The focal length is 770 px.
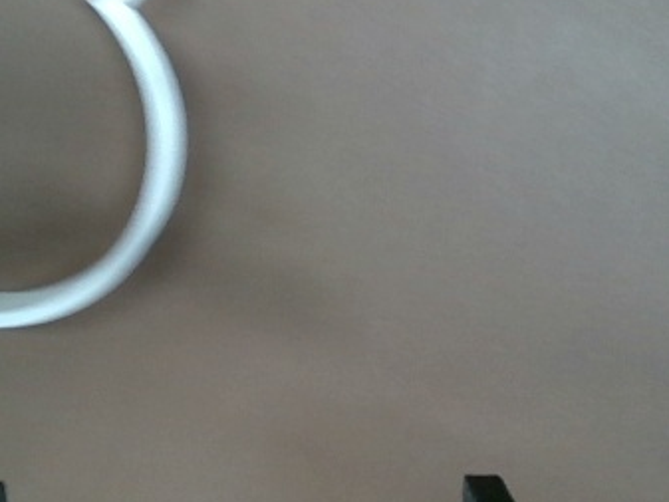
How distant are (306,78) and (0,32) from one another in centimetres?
12.8

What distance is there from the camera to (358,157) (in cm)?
33.0

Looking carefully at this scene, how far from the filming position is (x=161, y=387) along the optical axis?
0.35 metres

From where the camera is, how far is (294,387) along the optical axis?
1.170 ft

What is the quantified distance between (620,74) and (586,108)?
0.02 m

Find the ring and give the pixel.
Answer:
(108, 274)

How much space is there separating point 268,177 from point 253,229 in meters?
0.02

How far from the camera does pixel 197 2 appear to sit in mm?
308

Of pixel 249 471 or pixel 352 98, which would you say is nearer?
pixel 352 98

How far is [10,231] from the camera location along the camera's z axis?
32.8 cm

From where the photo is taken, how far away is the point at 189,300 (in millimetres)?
342

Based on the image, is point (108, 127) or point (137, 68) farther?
point (108, 127)

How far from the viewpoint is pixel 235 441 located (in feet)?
1.19

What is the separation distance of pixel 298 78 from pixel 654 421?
0.754ft

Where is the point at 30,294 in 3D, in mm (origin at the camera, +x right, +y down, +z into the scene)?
(-133, 19, 329)

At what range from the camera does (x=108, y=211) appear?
12.91 inches

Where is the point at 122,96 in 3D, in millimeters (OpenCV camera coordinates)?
(-89, -65, 315)

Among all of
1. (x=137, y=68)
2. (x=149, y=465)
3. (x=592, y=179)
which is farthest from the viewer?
(x=149, y=465)
